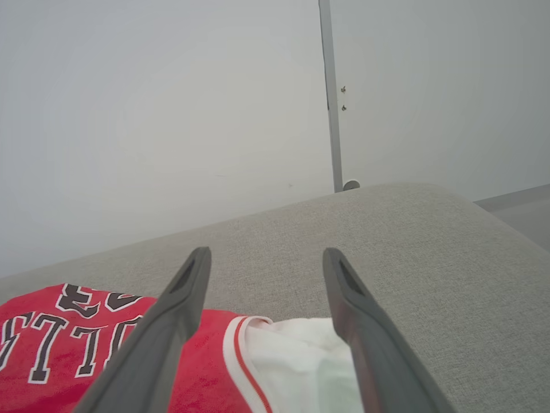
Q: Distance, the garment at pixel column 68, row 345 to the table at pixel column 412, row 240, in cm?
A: 37.0 cm.
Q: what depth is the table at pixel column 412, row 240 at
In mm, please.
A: 352 mm.
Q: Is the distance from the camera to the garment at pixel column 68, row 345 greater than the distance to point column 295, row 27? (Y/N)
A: N.
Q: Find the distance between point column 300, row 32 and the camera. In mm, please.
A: 504 mm.
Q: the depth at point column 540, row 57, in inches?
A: 26.2 in.
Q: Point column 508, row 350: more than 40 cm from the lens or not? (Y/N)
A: N.
